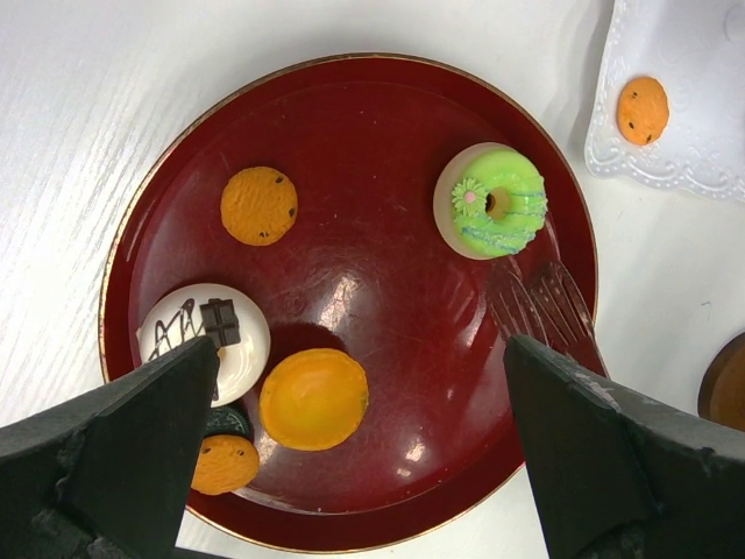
The estimated depth of the dark red tray from the camera is 285 mm.
The physical width of the green donut comes out to 56 mm.
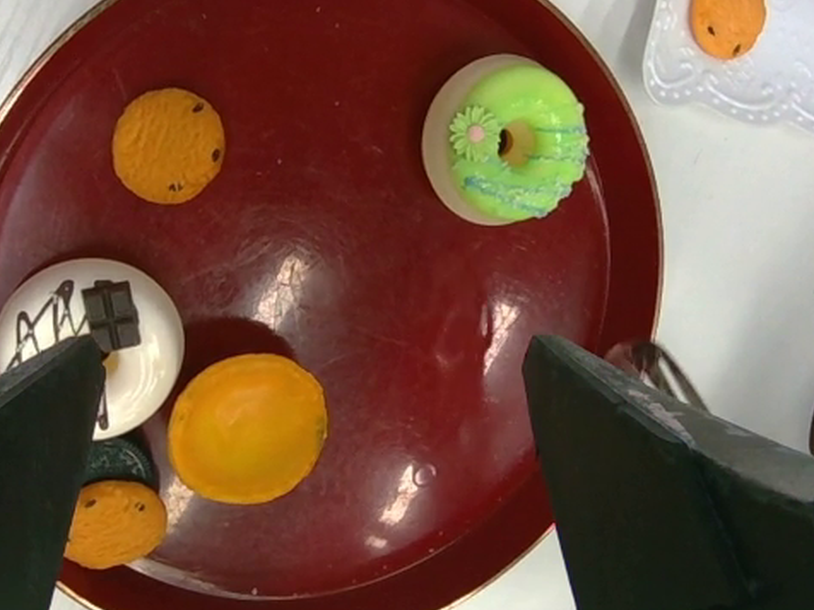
The estimated depth of the green donut from the camera is 288 mm.
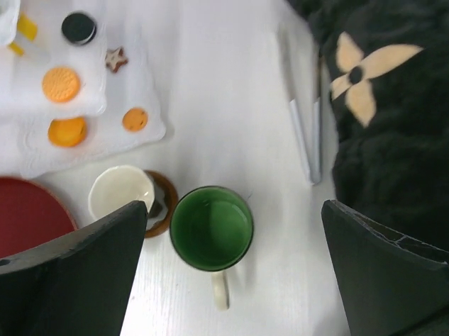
The estimated depth of the green-lined mug from the camera is 472 mm.
